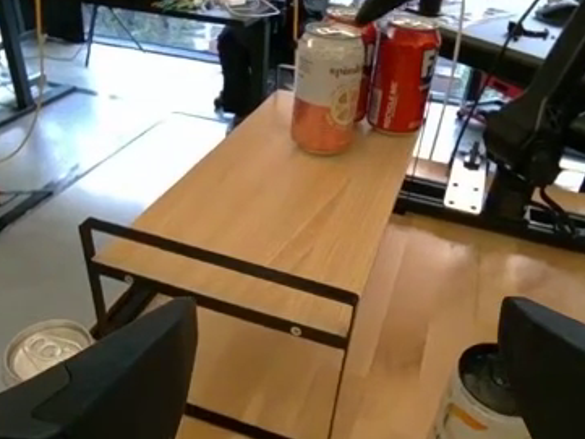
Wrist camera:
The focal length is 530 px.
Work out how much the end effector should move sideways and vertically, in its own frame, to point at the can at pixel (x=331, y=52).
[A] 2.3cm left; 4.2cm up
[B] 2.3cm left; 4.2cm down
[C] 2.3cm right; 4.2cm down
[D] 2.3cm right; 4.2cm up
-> D
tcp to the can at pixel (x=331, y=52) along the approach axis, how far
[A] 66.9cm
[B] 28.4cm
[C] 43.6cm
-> C
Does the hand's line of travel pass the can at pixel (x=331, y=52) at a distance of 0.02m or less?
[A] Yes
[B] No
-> B
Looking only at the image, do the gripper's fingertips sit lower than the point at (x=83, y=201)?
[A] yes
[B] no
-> A
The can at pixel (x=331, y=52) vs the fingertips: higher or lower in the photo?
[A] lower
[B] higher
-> B
